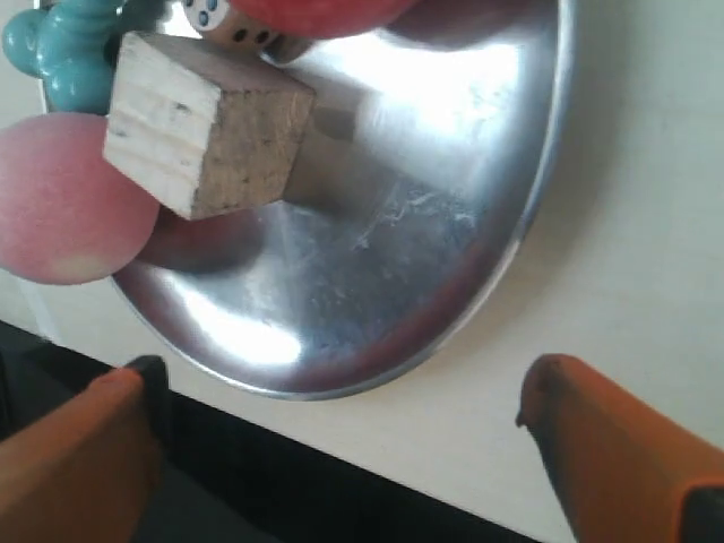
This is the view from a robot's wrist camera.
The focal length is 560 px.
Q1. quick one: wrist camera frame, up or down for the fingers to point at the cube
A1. up

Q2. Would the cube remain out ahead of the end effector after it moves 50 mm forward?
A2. yes

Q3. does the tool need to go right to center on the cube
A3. no

